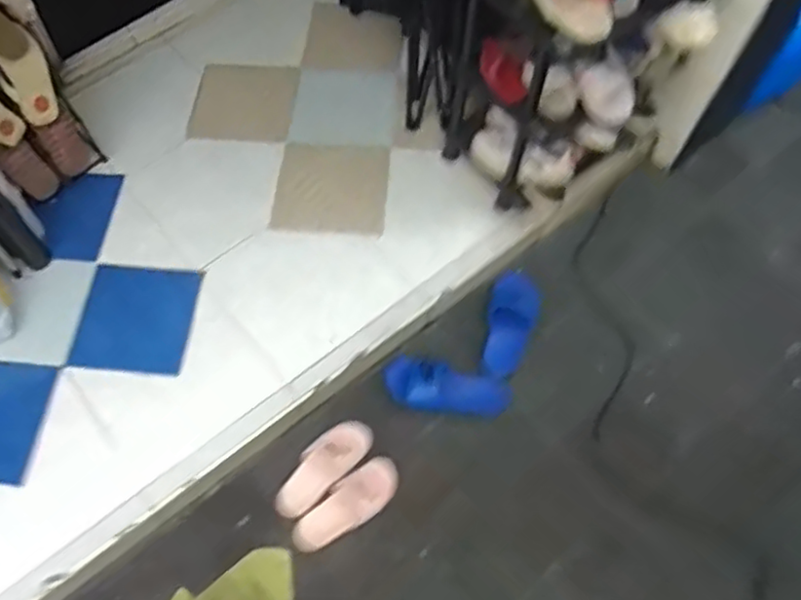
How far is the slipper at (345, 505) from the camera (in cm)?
147.8
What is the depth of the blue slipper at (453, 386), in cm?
161.3
